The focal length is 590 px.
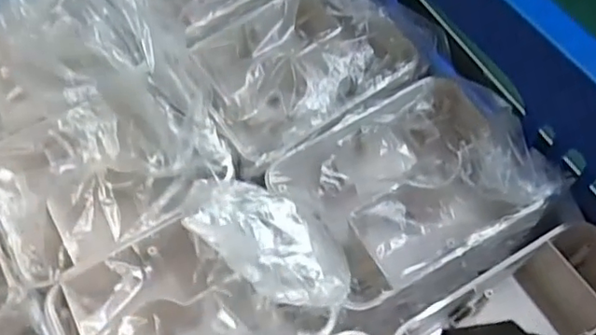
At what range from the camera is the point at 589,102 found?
273mm

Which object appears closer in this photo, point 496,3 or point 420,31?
point 496,3

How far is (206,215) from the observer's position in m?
0.299

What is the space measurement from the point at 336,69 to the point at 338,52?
0.42 inches

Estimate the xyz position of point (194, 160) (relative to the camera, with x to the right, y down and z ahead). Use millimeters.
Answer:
(-59, -4, 332)

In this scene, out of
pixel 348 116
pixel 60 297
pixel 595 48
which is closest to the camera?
pixel 595 48

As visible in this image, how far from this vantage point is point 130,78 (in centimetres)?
33.4

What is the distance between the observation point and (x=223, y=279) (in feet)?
0.968

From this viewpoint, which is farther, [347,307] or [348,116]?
[348,116]

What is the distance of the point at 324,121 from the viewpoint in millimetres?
340

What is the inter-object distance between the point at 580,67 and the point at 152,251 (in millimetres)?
230

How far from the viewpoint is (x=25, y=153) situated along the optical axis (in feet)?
1.140

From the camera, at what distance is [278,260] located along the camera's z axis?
0.954 feet

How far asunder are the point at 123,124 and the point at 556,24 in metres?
0.243

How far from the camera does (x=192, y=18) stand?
379 millimetres

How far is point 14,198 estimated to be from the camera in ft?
1.103

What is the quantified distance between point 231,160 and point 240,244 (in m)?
0.061

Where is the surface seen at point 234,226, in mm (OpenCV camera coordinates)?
(-32, 29, 294)

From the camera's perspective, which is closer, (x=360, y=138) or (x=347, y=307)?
(x=347, y=307)

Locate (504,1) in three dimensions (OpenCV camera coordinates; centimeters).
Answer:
(10.1, -8.1, 29.0)

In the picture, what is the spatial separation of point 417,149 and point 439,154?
0.59 inches

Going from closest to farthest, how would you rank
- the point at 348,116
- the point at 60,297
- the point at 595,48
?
1. the point at 595,48
2. the point at 60,297
3. the point at 348,116

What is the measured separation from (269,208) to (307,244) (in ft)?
0.087
